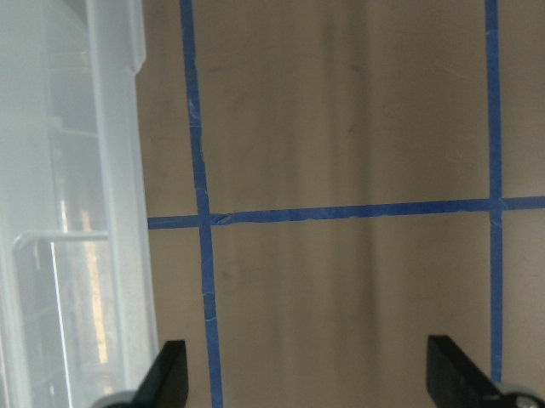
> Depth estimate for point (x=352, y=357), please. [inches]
13.3 in
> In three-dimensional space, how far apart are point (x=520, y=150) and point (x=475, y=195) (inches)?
2.0 in
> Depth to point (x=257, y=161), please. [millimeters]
323 mm
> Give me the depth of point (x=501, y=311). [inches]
13.0 in
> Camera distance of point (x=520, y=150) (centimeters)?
31.7 cm
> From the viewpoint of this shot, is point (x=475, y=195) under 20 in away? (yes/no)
yes
